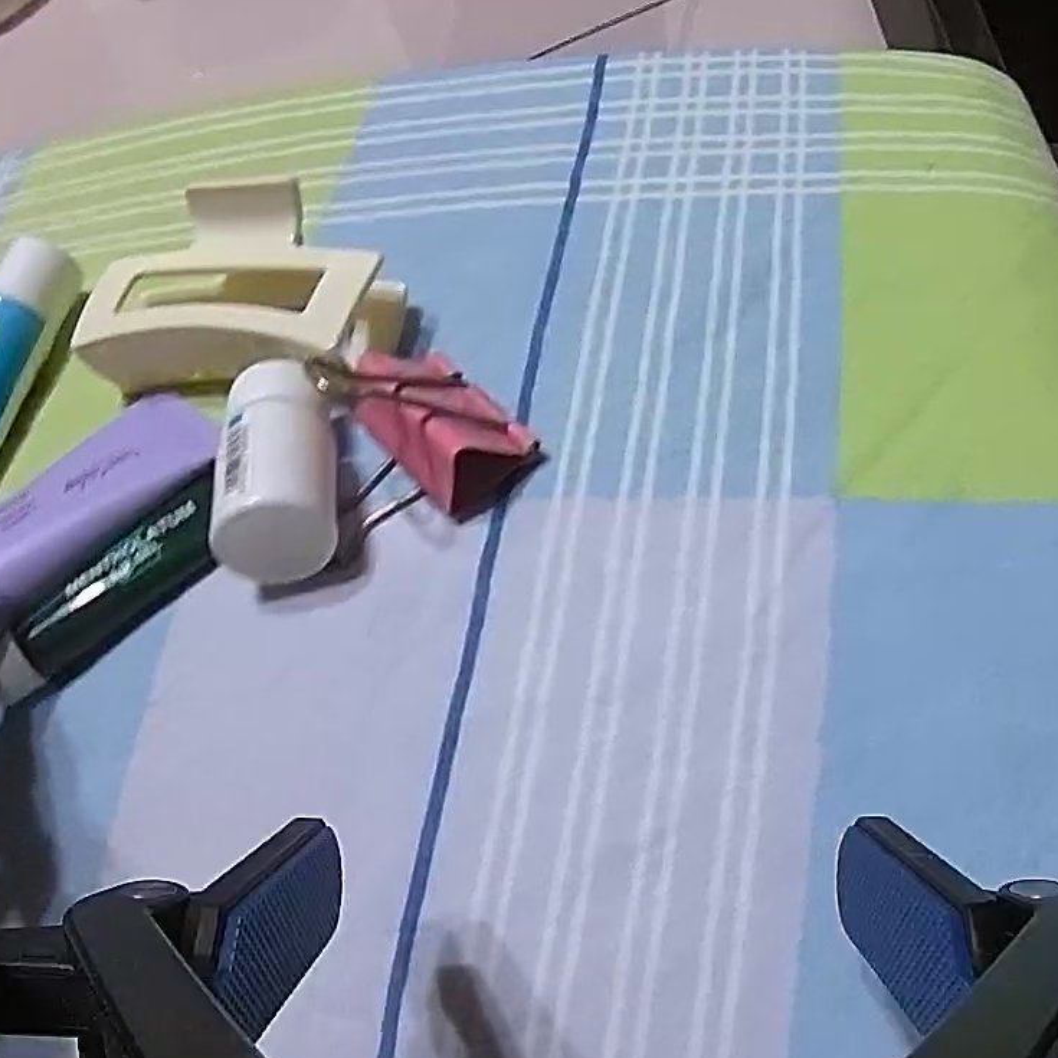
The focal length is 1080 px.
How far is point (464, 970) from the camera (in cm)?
18.8
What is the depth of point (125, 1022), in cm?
7.0
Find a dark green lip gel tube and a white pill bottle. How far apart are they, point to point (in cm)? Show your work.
Dark green lip gel tube: at (161, 552), depth ≈ 23.9 cm
White pill bottle: at (274, 533), depth ≈ 22.0 cm
Gap across the image ≈ 3.4 cm
Depth gap = 23.9 - 22.0 = 1.9 cm
Distance = √(gap across the image² + depth gap²) = √(3.4² + 1.9²) = 3.9 cm
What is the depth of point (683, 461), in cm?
23.3
